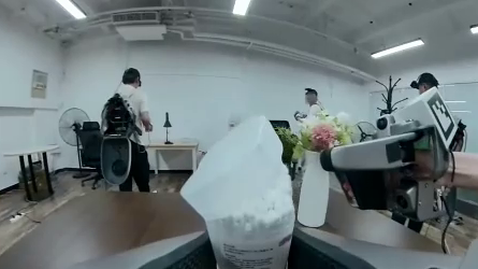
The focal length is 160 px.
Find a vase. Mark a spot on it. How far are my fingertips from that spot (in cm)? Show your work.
Where the fingertips would meet: pixel (260, 225), depth: about 11.0 cm
Vase: pixel (314, 199), depth: about 43.9 cm
Forward = object depth - fingertip depth = 43.9 - 11.0 = 32.9 cm
Right of the fingertips: about 18.0 cm
Down from the fingertips: about 8.7 cm
Straight-line distance = sqrt(forward^2 + right^2 + down^2) = sqrt(32.9^2 + 18.0^2 + 8.7^2) = 38.5 cm
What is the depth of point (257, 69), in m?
3.325
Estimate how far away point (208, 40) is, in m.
2.642
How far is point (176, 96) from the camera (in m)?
2.971
